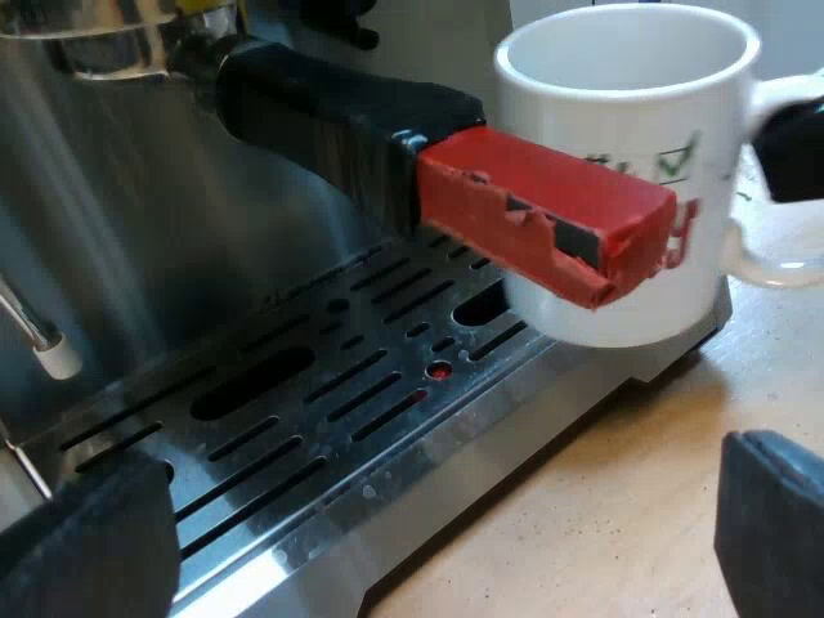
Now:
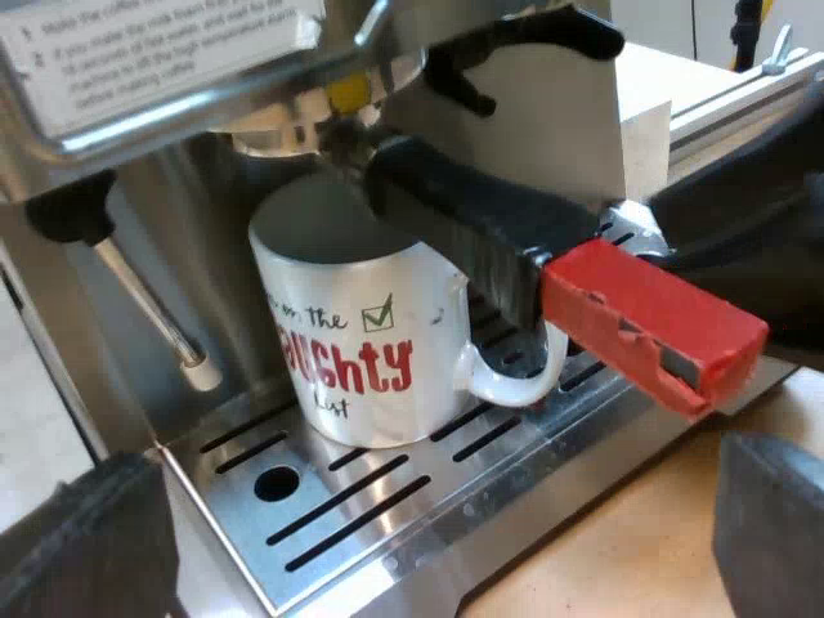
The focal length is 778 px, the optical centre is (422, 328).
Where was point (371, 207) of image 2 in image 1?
[228, 127]
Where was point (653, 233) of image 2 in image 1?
hidden
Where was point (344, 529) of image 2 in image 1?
[230, 520]
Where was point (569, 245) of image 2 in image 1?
[448, 131]
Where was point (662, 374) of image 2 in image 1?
[558, 255]
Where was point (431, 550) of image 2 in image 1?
[327, 539]
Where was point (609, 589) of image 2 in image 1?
[529, 573]
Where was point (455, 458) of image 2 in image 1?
[353, 438]
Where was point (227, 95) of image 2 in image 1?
out of view
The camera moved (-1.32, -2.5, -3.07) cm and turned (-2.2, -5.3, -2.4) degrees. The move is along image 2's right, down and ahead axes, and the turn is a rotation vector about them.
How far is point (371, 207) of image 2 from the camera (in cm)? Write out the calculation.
Match in image 1: (228, 127)
Lens distortion: small
With the camera's turn undone = (228, 127) rotated by (2.2, 5.3, 2.4) degrees = (310, 92)
Parallax in y = 92 - 207 = -115 px
Pixels from centre = 92 - 328 = -236 px
Depth = (focal length * move down - pixels from centre * move ahead) / parallax = (778 * (-2.5) - (-236) * (-3.07)) / (-115) = (-1945 - 724.52) / (-115) = -2669.52 / (-115) = 23.2 cm
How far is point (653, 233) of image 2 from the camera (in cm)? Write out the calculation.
Match in image 1: hidden, so can't triangulate
Depth: about 43.3 cm
